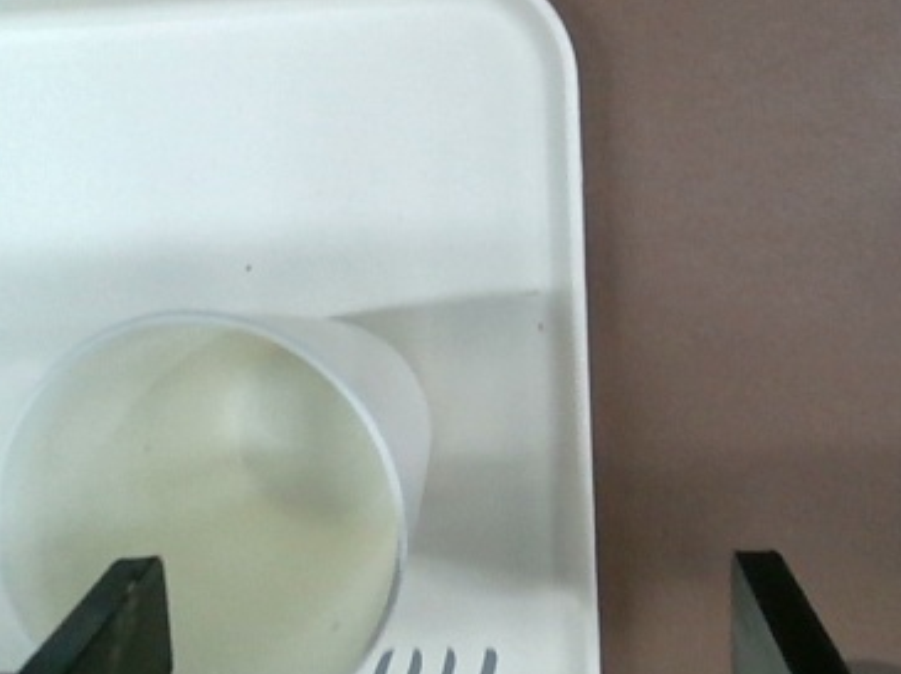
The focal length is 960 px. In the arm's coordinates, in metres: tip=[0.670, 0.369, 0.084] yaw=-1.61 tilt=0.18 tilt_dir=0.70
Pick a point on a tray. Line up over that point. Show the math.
Tray: at (208, 119)
Where the gripper would land: (505, 457)
Gap right in the picture: about -0.078 m
Gap up in the picture: about 0.088 m
Picture right, in the arm's axes = (cos(yaw), sin(yaw)) = (cos(-1.61), sin(-1.61)) = (-0.039, -0.999)
Picture up, in the arm's axes = (-sin(yaw), cos(yaw)) = (0.999, -0.039)
Move = gap right * picture right + gap up * picture up = -0.078 * (-0.039, -0.999) + 0.088 * (0.999, -0.039) = (0.091, 0.074) m
Goal = tip + move = (0.670, 0.369) + (0.091, 0.074) = (0.761, 0.443) m
Distance to move = sqrt(0.091^2 + 0.074^2) = 0.117 m
Lined up to begin with (within 0.02 m)? 0.117 >= 0.02, so no
